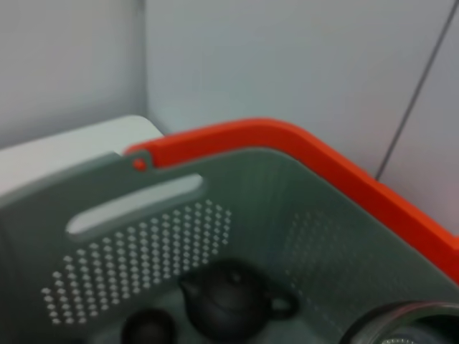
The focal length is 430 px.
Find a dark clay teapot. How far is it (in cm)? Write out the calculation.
Position in the image: (230, 299)
Edges: (188, 317), (270, 285)
Size in pixels = sqrt((270 - 188)^2 + (317 - 285)^2) = 88 px
True size ≈ 8.3 cm
Distance from the camera = focal length * true size / size in pixels = 430 * 8.3 / 88 = 40.6 cm
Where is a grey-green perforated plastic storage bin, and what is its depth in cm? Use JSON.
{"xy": [260, 209], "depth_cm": 41.3}
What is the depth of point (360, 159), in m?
0.407
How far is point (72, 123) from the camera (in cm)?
66.5
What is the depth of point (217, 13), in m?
0.492
